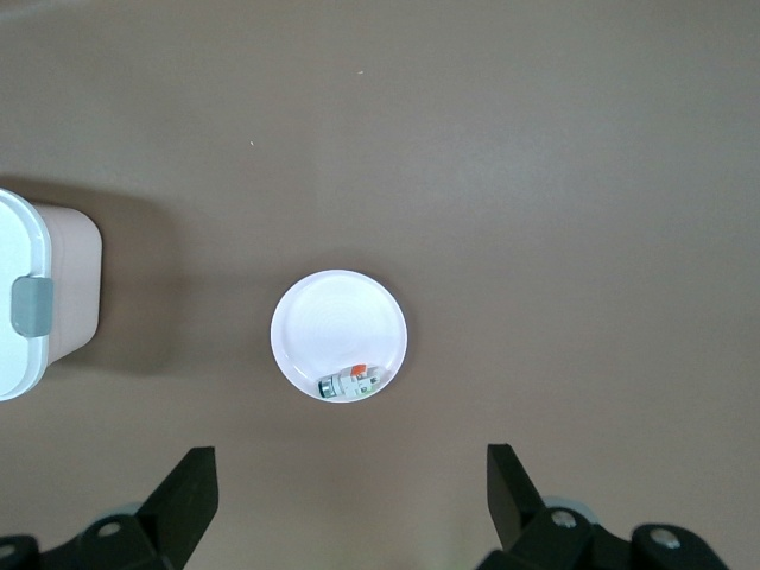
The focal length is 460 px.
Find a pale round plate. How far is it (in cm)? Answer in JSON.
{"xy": [336, 321], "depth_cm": 62.9}
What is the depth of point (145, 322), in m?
0.646
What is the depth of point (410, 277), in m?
0.619
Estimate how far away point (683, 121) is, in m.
0.572
